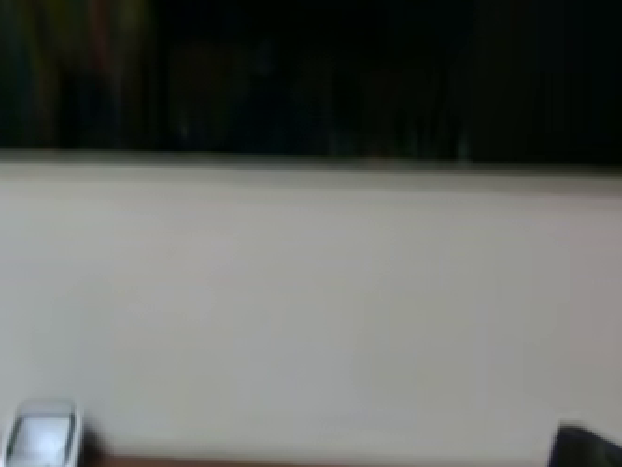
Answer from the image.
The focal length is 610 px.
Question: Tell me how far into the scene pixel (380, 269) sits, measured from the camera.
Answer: That's 72.8 centimetres.

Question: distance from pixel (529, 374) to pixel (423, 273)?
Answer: Just about 19.1 centimetres.

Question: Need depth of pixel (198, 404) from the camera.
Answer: Approximately 75.5 centimetres.

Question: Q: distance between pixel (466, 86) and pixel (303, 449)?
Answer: Roughly 48.5 centimetres in a straight line.

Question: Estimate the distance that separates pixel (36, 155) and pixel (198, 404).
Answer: Straight line: 37.0 centimetres.

